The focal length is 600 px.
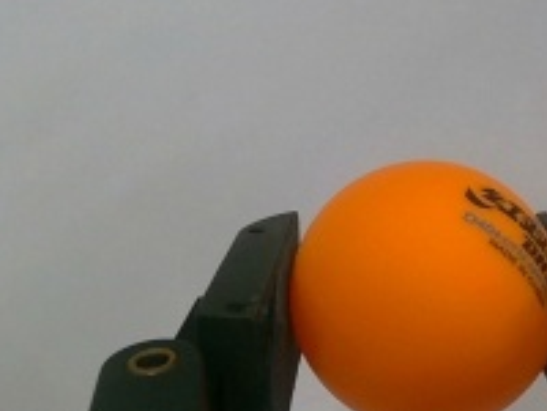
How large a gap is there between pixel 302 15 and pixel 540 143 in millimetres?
132

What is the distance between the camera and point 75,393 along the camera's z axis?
0.21 meters

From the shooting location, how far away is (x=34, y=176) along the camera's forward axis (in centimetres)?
24.7

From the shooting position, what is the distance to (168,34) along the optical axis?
28.7cm

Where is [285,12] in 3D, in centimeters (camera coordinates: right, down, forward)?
(0.7, -9.4, 30.0)

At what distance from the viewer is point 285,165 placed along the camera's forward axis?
0.844ft

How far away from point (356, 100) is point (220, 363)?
219 mm

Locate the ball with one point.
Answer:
(419,297)

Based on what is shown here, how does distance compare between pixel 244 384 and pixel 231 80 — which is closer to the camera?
pixel 244 384

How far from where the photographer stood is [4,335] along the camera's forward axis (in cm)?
21.6

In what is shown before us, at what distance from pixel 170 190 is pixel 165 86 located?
5.2cm

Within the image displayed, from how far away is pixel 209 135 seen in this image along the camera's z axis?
262 millimetres

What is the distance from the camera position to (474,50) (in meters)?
0.30

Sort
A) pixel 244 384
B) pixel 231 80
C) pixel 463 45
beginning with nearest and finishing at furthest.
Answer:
pixel 244 384 → pixel 231 80 → pixel 463 45

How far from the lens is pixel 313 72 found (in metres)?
0.28

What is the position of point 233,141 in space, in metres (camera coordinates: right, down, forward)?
(-0.016, -0.027, 0.261)

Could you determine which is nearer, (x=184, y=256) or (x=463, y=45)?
(x=184, y=256)

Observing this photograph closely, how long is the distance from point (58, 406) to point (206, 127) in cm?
12.5
